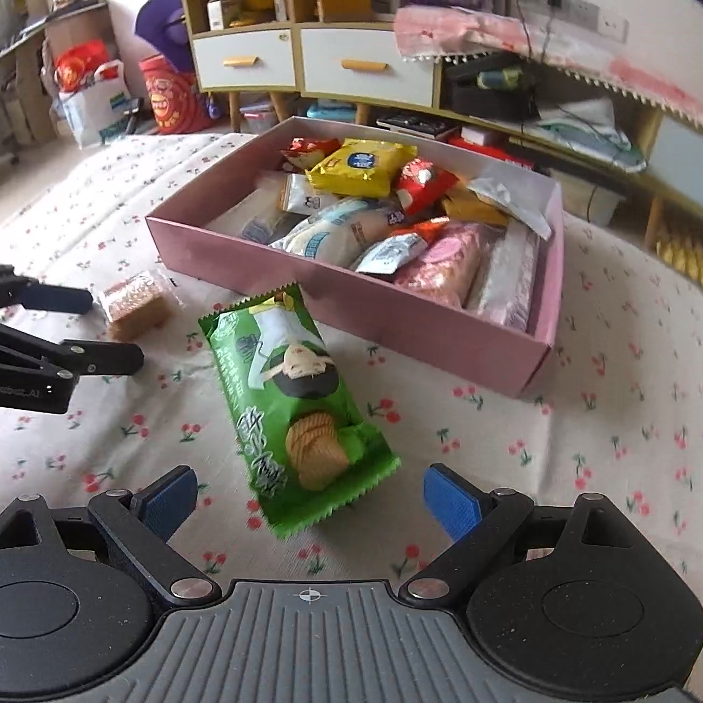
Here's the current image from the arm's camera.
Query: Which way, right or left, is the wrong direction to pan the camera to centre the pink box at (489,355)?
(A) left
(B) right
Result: A
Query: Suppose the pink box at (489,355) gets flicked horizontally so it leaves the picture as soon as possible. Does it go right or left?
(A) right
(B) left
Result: A
